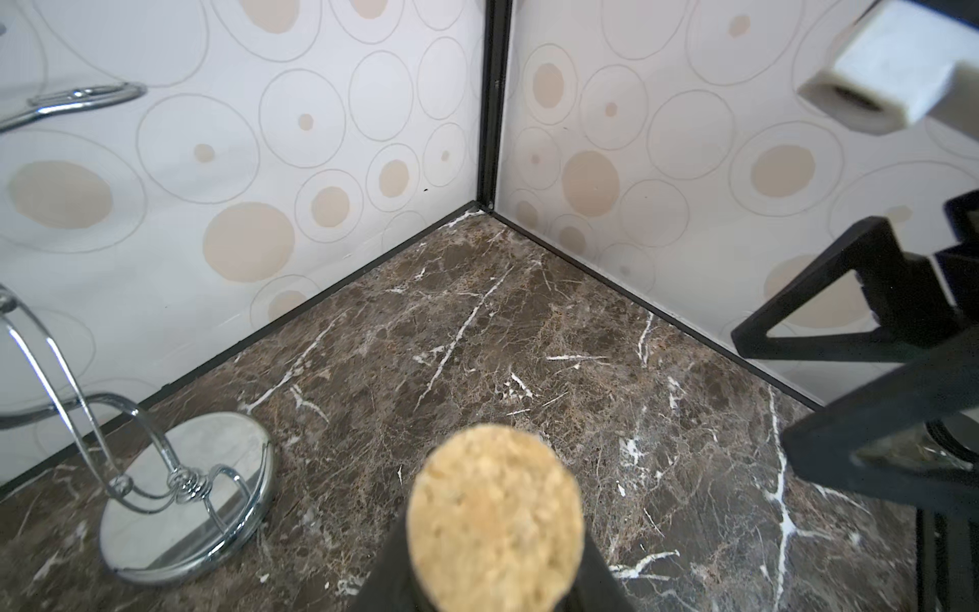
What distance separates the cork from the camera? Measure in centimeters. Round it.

6 cm.

